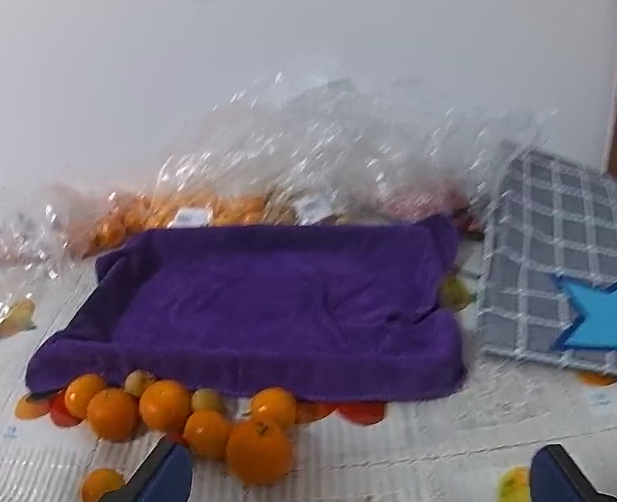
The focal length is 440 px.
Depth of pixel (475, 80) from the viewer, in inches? about 22.5 inches
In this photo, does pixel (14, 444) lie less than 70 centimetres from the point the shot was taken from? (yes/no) yes
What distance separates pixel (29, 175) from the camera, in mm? about 640 millimetres
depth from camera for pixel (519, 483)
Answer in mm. about 231 millimetres
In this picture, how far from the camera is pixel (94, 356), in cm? about 33.5 centimetres
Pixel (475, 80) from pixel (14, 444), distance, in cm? about 68.9 centimetres
